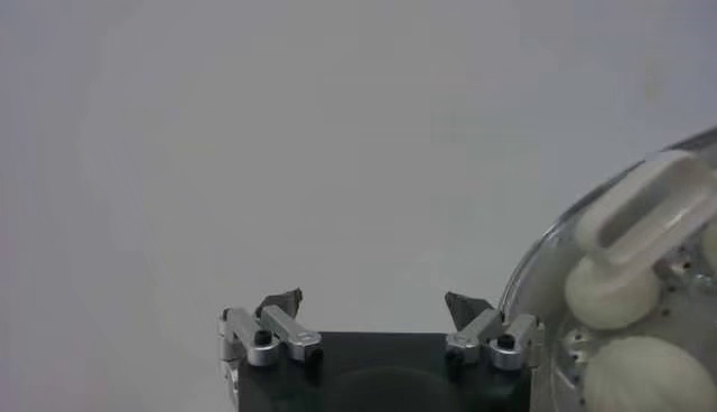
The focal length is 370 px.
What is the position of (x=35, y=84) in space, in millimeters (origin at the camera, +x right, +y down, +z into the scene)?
(-518, -196, 582)

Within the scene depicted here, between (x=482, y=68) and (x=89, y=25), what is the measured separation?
24.89 inches

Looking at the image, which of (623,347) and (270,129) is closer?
(623,347)

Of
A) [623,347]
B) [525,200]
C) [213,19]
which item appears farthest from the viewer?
[525,200]

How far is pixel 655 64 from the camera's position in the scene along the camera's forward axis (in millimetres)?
618

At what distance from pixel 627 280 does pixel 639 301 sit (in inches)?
1.05

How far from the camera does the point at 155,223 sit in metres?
0.61

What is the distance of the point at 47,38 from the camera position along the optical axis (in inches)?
22.62

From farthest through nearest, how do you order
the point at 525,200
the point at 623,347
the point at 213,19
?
the point at 525,200 > the point at 213,19 > the point at 623,347

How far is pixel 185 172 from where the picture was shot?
1.993ft

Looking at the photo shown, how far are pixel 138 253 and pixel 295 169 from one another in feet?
0.99

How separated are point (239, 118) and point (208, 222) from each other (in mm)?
181

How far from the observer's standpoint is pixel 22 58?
22.67 inches

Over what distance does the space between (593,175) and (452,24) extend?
35.4 cm

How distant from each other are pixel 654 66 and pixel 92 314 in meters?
1.05

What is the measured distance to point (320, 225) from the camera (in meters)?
0.63

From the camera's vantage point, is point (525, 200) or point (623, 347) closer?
point (623, 347)

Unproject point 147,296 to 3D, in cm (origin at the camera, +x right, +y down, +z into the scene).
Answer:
(-36.6, 15.2, 62.9)

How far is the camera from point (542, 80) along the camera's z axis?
610 mm

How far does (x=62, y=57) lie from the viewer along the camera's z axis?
579 millimetres

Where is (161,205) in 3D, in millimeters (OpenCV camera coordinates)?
(-331, -4, 612)

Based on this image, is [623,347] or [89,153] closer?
[623,347]

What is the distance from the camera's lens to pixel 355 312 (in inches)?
25.56
